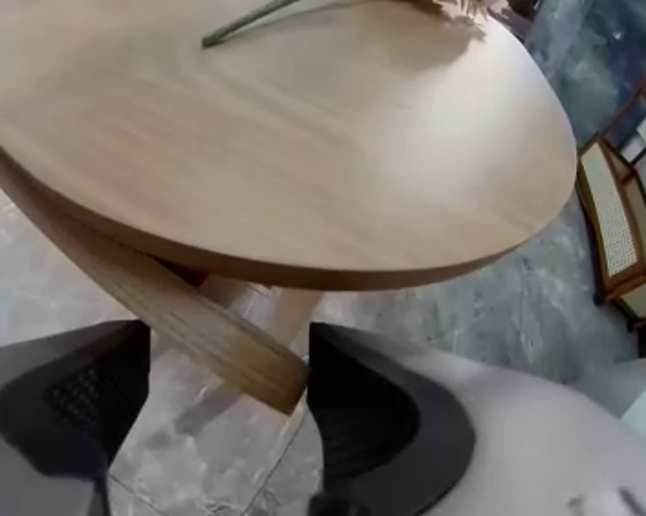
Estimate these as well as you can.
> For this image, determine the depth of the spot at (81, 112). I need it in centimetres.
5.5
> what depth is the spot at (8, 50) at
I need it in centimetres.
5.5
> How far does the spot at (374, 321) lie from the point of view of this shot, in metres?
0.541
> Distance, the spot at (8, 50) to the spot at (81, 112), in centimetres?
11.0
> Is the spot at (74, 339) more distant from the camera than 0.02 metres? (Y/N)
Y
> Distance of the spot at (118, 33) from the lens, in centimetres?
7.7
